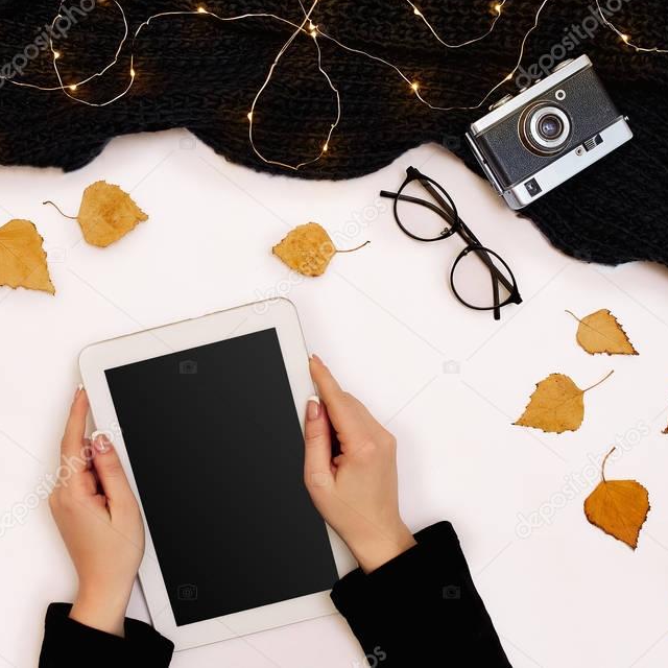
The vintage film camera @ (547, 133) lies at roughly 78.5 centimeters from the camera.
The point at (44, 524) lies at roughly 80.5 centimeters from the camera.
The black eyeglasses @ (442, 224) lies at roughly 80.9 centimeters from the camera.
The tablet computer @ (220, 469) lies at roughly 78.3 centimeters from the camera.
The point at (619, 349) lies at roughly 81.0 centimeters from the camera.
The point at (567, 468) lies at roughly 81.4 centimeters from the camera.
